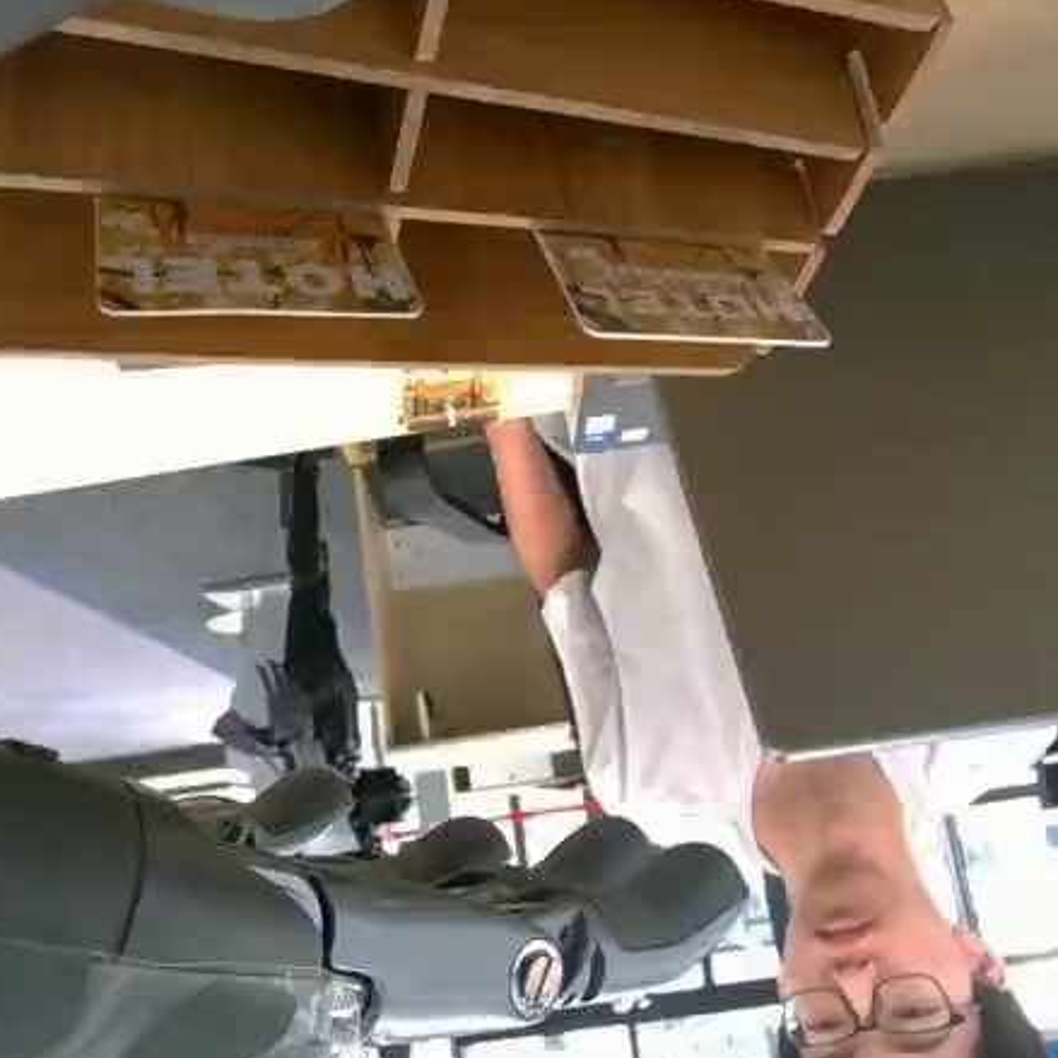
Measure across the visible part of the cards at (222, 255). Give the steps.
Physical span ≈ 5.6 cm
Edges: (94, 254), (403, 257)
Apparent span = √((403 - 94)² + (257 - 254)²) = 309 px
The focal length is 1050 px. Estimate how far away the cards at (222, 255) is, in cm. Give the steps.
Distance = focal length · physical span / apparent span = 1050 · 5.6 / 309 = 19.0 cm
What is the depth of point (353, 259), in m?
0.195
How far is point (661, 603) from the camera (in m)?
1.035
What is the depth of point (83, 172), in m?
0.185
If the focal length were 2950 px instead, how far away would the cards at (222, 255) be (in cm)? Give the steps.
Distance = focal length · physical span / apparent span = 2950 · 5.6 / 309 = 53.5 cm
